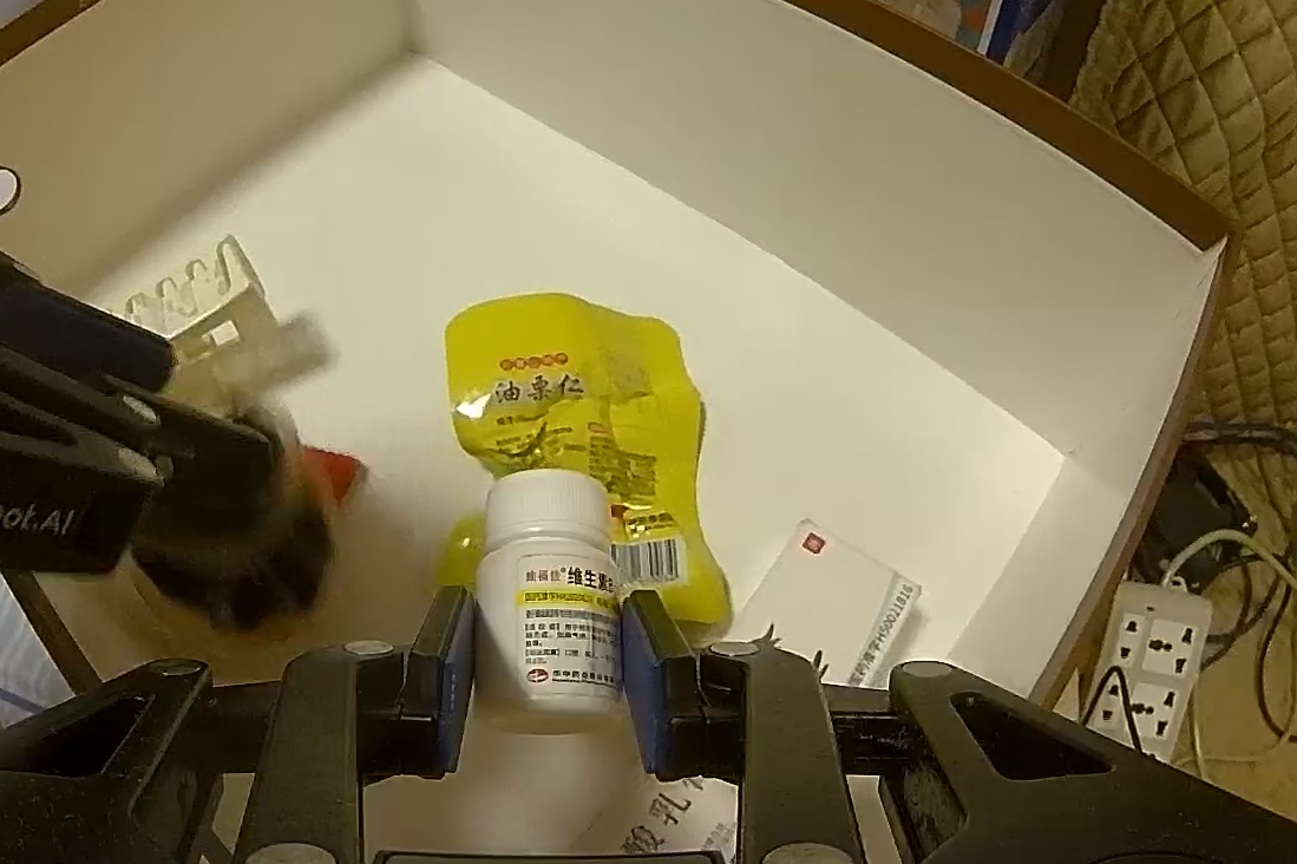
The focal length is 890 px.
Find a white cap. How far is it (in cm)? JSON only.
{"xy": [539, 502], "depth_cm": 14.7}
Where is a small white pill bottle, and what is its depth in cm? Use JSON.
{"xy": [547, 576], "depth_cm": 13.8}
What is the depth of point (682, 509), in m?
0.259
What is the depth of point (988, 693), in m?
0.080
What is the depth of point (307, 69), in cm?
35.9
